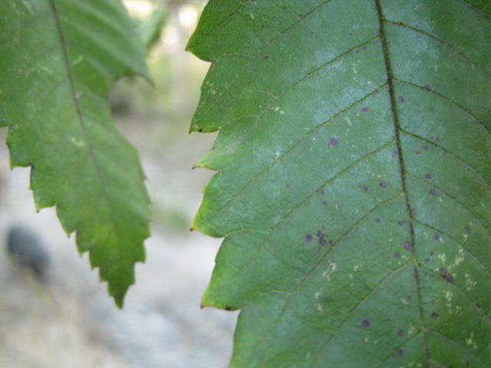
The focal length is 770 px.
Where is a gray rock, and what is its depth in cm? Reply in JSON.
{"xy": [28, 251], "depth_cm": 134.7}
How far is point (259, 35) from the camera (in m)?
0.576
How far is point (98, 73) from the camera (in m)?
0.617
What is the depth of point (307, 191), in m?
0.567
